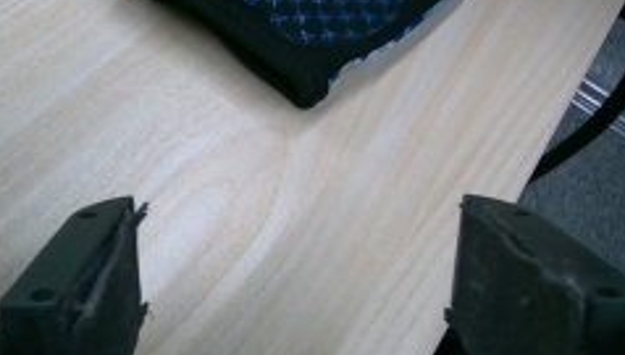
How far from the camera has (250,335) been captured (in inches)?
4.93

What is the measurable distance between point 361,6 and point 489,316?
0.357ft

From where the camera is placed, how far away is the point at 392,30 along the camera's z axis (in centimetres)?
17.1

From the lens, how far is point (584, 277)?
0.072 meters

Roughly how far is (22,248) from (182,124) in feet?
0.165

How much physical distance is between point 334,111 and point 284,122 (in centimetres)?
1.6

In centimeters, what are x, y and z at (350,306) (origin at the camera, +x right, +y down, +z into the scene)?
(0.9, 3.1, 13.6)

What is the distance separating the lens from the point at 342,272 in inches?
5.50

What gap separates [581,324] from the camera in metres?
0.068

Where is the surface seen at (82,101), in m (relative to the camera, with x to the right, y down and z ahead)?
(-0.059, -0.020, 0.142)

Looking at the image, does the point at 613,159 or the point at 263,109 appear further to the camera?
the point at 613,159

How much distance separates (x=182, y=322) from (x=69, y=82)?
0.070 meters

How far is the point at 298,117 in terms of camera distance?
0.159m

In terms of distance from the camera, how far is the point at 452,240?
6.06 inches

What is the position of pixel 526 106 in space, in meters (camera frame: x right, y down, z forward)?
(0.067, -0.022, 0.187)

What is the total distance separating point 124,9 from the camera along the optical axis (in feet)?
0.528

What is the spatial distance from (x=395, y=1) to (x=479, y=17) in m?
0.043

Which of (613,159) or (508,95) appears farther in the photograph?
(613,159)

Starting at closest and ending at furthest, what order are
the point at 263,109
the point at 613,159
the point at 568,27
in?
the point at 263,109
the point at 568,27
the point at 613,159

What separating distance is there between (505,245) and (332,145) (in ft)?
0.263

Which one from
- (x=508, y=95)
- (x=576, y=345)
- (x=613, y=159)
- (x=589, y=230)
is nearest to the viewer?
(x=576, y=345)

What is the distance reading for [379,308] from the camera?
0.452 feet

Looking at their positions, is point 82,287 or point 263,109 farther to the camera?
point 263,109
